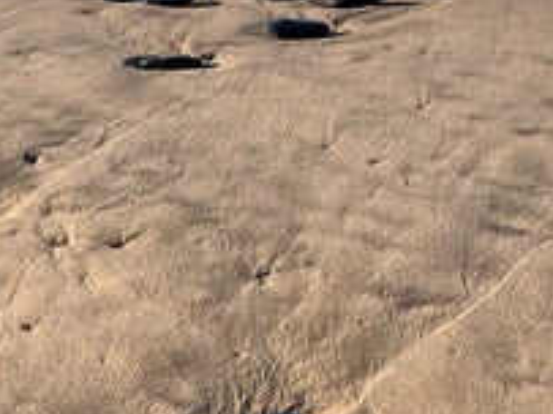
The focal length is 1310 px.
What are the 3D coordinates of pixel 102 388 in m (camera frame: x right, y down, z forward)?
(-0.36, 0.37, 2.71)

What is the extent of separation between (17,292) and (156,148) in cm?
99

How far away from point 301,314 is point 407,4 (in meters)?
3.20

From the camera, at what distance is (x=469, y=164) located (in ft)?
12.7

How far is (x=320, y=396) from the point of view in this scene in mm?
2703

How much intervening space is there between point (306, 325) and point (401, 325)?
0.21 metres

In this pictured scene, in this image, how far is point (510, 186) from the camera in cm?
372

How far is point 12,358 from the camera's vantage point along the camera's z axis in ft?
9.20

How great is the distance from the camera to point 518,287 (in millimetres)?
3136

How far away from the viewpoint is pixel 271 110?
432 cm

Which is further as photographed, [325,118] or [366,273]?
[325,118]

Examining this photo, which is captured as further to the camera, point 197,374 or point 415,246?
point 415,246

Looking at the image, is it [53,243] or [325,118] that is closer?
[53,243]

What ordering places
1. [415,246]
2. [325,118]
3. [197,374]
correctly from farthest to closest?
[325,118], [415,246], [197,374]

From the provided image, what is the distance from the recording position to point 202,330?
2918 millimetres

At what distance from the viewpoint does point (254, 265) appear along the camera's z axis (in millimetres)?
3211

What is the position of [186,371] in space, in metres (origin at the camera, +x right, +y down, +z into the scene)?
(-0.19, 0.35, 2.77)

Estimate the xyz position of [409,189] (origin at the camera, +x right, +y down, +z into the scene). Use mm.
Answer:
(372, -50, 3677)

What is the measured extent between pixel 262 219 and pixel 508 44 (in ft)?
6.75

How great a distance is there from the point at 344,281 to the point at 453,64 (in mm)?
1951

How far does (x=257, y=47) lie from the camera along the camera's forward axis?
5.10 metres

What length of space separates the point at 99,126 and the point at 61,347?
1424 millimetres

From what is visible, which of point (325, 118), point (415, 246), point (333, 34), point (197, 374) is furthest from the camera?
point (333, 34)
